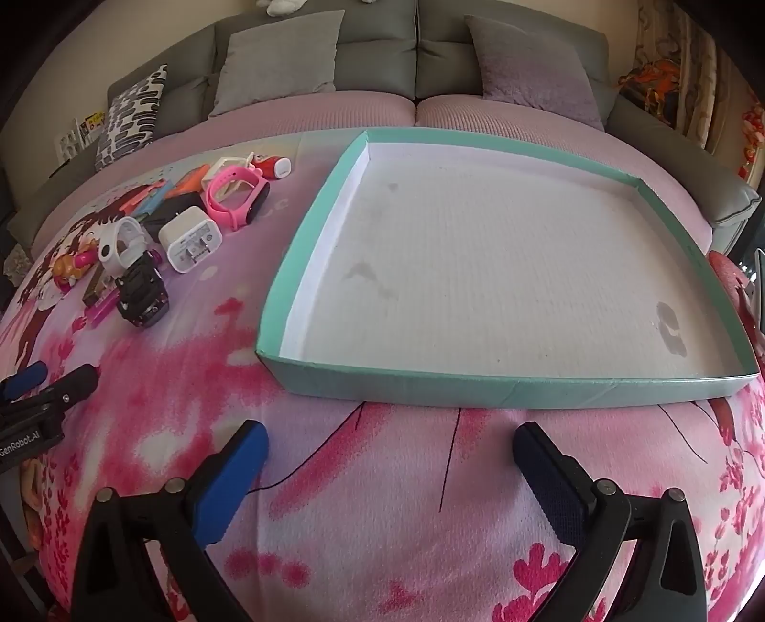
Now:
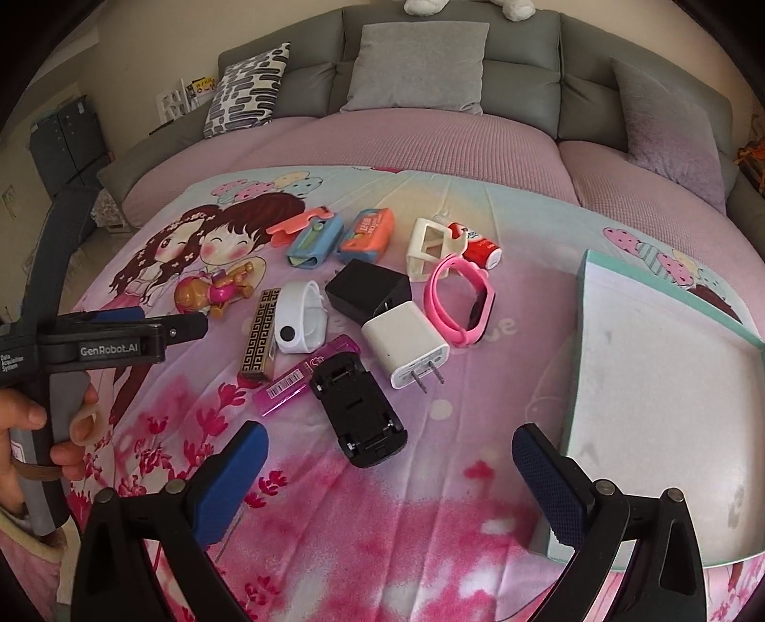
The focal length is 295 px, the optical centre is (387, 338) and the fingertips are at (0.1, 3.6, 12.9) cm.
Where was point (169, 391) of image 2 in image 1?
[46, 345]
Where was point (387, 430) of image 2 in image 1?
[148, 284]
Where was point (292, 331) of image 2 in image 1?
[108, 248]
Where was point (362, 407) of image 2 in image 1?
[136, 277]
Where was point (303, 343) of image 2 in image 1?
[117, 257]
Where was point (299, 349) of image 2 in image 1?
[114, 263]
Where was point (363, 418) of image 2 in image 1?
[135, 282]
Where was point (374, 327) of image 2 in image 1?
[164, 230]
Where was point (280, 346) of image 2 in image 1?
[104, 266]
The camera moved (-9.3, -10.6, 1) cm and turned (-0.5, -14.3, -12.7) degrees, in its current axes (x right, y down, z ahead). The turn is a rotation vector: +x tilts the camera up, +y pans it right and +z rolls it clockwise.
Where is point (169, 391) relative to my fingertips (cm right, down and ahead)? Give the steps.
Match in image 1: (46, 345)
Lens distortion: too large to triangulate
Depth ≈ 19.1 cm
Right of the camera ≈ -18.0 cm
Down from the camera ≈ 4.4 cm
Offset = (right, down, depth) - fingertips = (-18.0, 4.4, 19.1) - (0.1, 3.6, 12.9) = (-18.1, 0.8, 6.2) cm
Between the fingers? no
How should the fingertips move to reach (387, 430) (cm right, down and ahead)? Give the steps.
Match in image 1: (148, 284)
Lens distortion: too large to triangulate
Depth ≈ 14.5 cm
Right of the camera ≈ 0.0 cm
Down from the camera ≈ 4.7 cm
Offset = (right, down, depth) - fingertips = (0.0, 4.7, 14.5) - (0.1, 3.6, 12.9) = (-0.1, 1.1, 1.6) cm
Between the fingers? maybe
